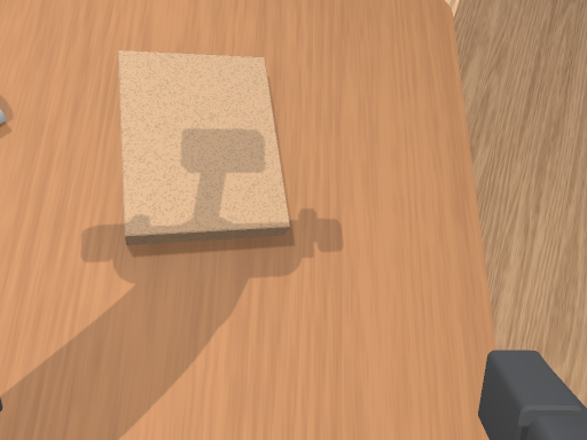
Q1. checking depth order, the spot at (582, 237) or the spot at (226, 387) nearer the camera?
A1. The spot at (226, 387)

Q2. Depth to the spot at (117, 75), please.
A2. About 0.370 m

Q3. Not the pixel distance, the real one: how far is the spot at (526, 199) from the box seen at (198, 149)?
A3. About 1.182 m

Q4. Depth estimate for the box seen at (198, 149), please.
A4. About 0.343 m

